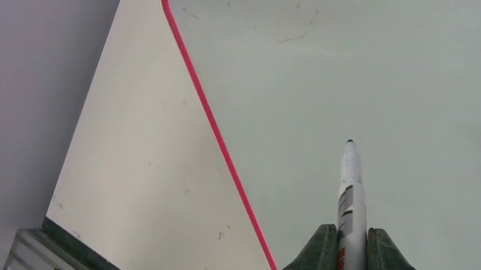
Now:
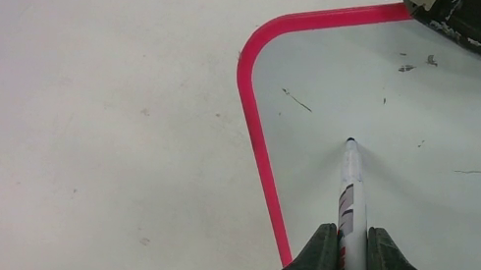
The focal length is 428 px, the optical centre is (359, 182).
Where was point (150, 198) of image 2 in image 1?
[190, 160]
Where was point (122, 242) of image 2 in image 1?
[175, 193]
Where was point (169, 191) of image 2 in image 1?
[200, 154]
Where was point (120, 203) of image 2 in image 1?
[173, 167]
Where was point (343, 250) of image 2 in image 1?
on the gripper
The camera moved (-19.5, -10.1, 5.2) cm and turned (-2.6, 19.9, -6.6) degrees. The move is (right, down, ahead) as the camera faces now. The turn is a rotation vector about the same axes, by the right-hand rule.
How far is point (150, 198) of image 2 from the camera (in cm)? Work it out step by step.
In image 1: (190, 160)
Lens distortion: small
Corrected for the turn = (190, 160) rotated by (2.6, -19.9, 6.6) degrees = (-14, 99)
Parallax in x = -14 − 150 = -164 px
Pixels from centre = -14 − 359 = -373 px
Depth = (focal length × move right − pixels from centre × move ahead) / parallax = (428 × (-19.5) − (-373) × 5.2) / (-164) = (-8346 − (-1939.6)) / (-164) = -6406.4 / (-164) = 39.1 cm
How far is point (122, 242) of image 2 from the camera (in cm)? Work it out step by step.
In image 1: (175, 193)
Lens distortion: small
Corrected for the turn = (175, 193) rotated by (2.6, -19.9, 6.6) degrees = (-41, 137)
Parallax in x = -41 − 122 = -163 px
Pixels from centre = -41 − 359 = -400 px
Depth = (focal length × move right − pixels from centre × move ahead) / parallax = (428 × (-19.5) − (-400) × 5.2) / (-163) = (-8346 − (-2080)) / (-163) = -6266 / (-163) = 38.4 cm
